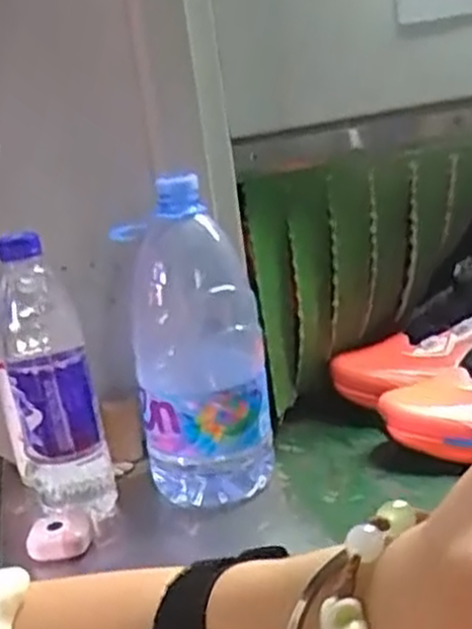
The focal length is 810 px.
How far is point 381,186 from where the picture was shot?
0.780 metres

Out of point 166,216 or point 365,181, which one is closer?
point 166,216

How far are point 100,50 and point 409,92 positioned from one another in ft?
1.049

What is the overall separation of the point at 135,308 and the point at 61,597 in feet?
1.200

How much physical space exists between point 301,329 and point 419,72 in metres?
0.263

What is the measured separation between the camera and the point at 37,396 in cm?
59.5

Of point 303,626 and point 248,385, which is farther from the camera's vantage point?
point 248,385

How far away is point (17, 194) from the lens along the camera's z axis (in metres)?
0.691

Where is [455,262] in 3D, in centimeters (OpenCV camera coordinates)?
(20.4, -4.5, 79.4)

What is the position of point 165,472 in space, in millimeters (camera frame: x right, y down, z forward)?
(-55, 125, 627)

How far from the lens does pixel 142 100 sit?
69.3 centimetres

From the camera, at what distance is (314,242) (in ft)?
2.553

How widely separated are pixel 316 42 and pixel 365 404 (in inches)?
13.92

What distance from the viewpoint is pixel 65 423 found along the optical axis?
60.2 centimetres

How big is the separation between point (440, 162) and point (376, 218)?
0.075 metres

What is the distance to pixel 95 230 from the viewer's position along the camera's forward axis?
27.62 inches

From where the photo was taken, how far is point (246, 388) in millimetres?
612

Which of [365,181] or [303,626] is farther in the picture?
[365,181]

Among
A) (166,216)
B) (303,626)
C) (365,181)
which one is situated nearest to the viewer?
(303,626)

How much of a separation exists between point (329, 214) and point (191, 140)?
0.150 m

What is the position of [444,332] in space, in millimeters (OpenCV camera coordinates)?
(198, 21, 799)

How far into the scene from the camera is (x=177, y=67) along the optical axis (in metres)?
0.669

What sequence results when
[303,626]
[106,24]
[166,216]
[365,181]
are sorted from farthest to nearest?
[365,181], [106,24], [166,216], [303,626]
